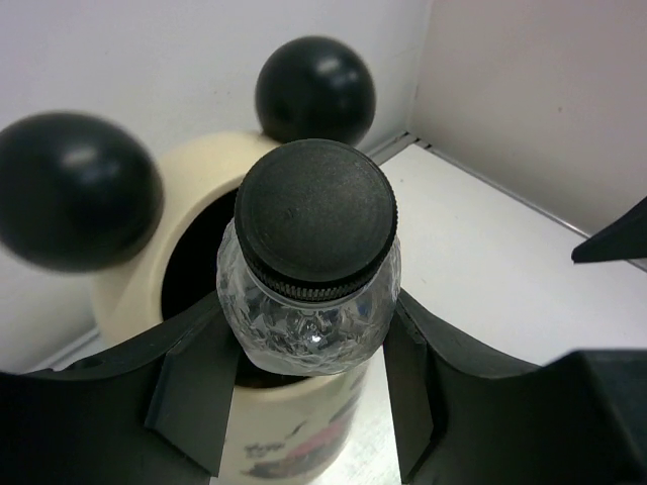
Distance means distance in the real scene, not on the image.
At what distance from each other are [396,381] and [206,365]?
0.05 meters

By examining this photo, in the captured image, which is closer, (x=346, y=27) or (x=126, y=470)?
(x=126, y=470)

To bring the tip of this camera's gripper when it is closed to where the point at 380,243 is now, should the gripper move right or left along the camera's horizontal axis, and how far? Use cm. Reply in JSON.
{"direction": "right", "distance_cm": 1.8}

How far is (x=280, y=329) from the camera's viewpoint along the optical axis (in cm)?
10.4

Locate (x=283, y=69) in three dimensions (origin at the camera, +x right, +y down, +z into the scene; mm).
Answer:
(-24, -95, 215)

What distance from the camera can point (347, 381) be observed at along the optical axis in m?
0.25

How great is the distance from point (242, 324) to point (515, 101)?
2.495ft

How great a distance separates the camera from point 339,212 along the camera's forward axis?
0.09 m

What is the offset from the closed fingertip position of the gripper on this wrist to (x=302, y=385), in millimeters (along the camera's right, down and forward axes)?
(-8, 66, 84)

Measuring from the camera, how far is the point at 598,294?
589 mm

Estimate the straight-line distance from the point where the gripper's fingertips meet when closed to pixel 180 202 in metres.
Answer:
0.09

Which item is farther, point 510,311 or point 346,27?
point 346,27

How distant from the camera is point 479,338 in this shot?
0.53m

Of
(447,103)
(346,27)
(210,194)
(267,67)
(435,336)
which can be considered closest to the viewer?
(435,336)

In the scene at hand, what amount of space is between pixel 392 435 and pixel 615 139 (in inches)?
22.99

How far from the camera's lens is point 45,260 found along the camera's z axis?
6.69 inches

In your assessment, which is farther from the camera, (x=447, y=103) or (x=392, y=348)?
(x=447, y=103)

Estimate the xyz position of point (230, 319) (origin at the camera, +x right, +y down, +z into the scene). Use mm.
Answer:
(-28, 22, 114)

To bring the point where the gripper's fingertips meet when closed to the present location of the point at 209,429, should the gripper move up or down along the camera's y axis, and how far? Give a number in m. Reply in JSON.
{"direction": "down", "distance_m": 0.031}

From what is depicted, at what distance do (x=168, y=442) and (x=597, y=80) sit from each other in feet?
2.49

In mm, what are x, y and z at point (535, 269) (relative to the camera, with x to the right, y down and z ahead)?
(325, 41, 615)

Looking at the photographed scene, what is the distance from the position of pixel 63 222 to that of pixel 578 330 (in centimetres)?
61.4

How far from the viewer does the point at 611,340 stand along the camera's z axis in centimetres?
54.0

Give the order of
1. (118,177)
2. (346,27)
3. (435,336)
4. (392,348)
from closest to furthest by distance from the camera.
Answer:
1. (435,336)
2. (392,348)
3. (118,177)
4. (346,27)

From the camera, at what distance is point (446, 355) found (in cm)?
7.8

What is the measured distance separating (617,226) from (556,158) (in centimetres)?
50.1

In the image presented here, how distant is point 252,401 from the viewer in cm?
22.4
